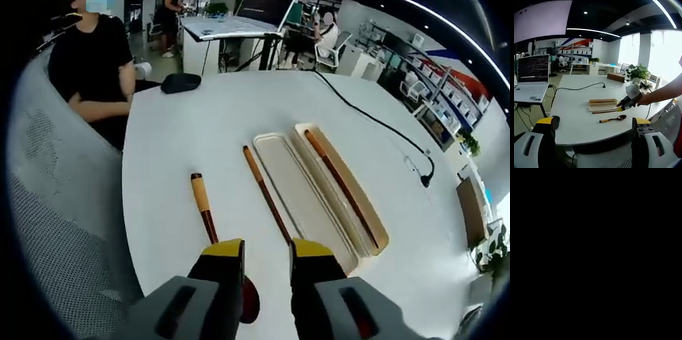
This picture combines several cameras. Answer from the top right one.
(1) Can you tell how far the worktop at pixel (575, 115) is from the camera? I need it in centimeters. Answer in JSON.
Solution: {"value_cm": 42.2}
(2) Can you tell how far the surface at (625, 94) is from the camera? I need it in centimeters. Answer in JSON.
Solution: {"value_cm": 79.4}
(3) Can you tell how far the surface at (570, 77) is from the camera? I need it in centimeters. Answer in JSON.
Solution: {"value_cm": 114.6}
(4) Can you tell how far the surface at (591, 61) is from the camera? I need it in centimeters. Answer in JSON.
Solution: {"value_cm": 341.9}
(5) Can you tell how far the surface at (612, 77) is from the camera? I need it in centimeters. Answer in JSON.
Solution: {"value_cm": 124.2}
(6) Can you tell how far the surface at (571, 73) is from the camera? I need it in centimeters. Answer in JSON.
Solution: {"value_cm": 389.4}
(7) Find the depth of the surface at (543, 80). I need it in centimeters. Answer in JSON.
Solution: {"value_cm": 48.7}
(8) What's the camera's distance to the surface at (561, 140)? I need it in centimeters. Answer in JSON.
Solution: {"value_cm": 23.9}
